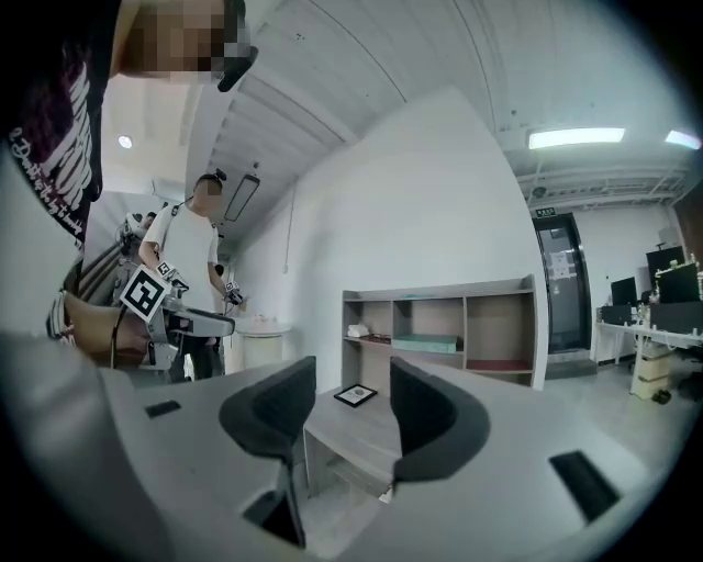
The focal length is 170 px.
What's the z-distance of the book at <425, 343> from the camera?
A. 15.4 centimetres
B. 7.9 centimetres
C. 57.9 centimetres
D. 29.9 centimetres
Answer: C
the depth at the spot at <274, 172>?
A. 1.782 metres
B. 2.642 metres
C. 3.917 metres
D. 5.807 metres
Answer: A
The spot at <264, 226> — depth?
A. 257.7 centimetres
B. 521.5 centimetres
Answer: A
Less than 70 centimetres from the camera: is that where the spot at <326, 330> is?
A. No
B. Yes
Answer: A
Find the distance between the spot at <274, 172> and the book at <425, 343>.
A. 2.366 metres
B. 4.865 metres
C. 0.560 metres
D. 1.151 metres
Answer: A
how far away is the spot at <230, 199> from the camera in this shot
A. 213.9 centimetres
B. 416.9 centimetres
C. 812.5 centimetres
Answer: A
